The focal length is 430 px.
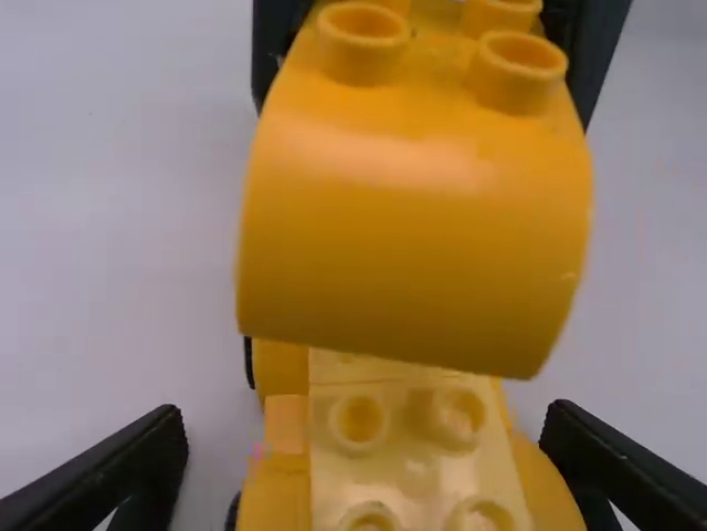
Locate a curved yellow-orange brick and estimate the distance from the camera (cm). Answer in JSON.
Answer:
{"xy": [409, 243], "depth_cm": 3.9}

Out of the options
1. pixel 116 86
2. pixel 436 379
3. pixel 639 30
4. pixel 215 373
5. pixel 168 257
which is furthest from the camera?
pixel 639 30

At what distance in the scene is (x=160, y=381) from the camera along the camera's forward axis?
4.35 inches

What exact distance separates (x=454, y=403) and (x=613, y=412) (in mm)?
74

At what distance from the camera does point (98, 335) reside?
11.7 centimetres

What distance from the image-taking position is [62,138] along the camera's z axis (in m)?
0.165

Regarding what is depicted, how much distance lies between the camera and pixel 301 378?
83 mm

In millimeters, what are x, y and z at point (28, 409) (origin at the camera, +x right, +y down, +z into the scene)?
(-81, 34, 104)

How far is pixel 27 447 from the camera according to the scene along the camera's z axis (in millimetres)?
99

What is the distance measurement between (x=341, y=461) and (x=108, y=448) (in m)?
0.040

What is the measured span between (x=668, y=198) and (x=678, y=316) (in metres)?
0.060

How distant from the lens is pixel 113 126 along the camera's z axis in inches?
6.74

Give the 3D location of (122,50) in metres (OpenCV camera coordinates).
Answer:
(-0.117, -0.106, 0.207)

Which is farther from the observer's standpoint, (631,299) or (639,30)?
(639,30)

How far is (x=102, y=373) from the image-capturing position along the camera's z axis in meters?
0.111

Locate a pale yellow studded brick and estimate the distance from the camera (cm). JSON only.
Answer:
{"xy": [413, 476], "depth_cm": 6.3}

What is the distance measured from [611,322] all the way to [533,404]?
0.136 ft

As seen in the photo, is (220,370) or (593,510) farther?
(220,370)

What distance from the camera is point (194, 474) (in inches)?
3.86
